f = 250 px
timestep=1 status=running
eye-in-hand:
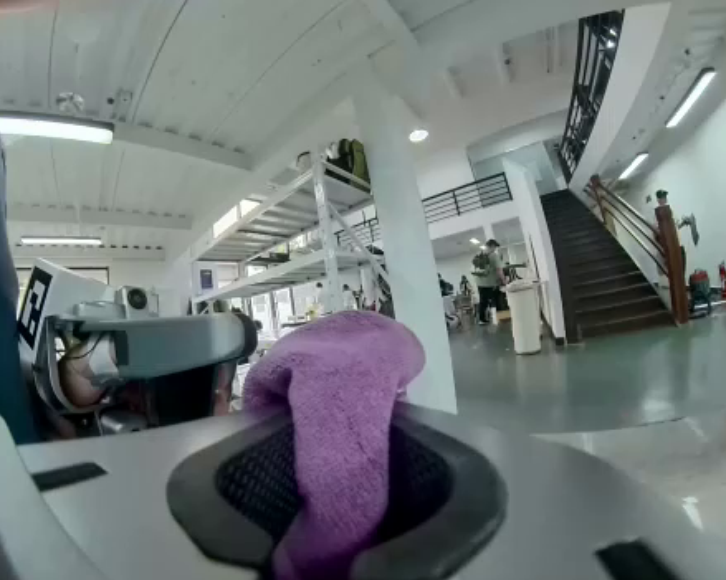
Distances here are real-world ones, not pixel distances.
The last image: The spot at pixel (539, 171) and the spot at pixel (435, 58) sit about 24.5 ft from each other.
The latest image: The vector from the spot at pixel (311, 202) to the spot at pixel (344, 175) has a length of 0.9 ft.
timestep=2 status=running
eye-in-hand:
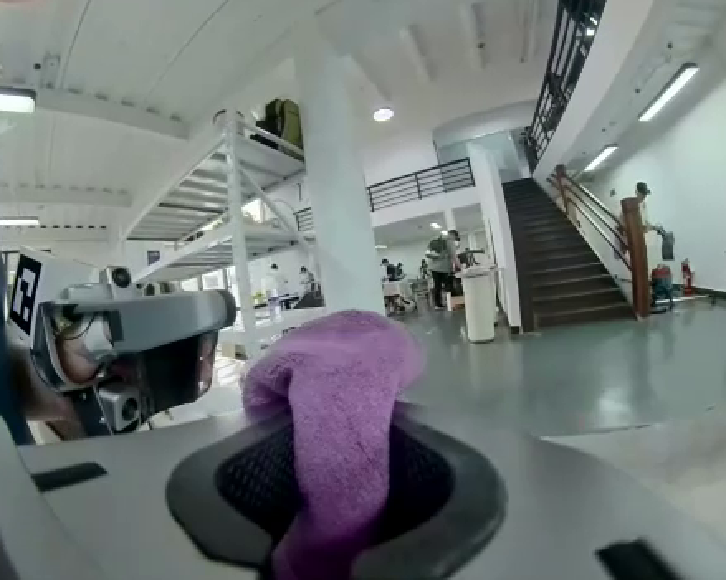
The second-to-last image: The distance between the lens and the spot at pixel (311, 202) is 4.9 ft.
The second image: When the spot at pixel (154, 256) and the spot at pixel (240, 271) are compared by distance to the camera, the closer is the spot at pixel (240, 271).
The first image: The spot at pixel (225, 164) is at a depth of 6.8 ft.
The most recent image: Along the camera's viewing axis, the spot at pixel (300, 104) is 3.8 ft out.
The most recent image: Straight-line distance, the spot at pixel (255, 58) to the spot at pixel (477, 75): 22.5 ft.
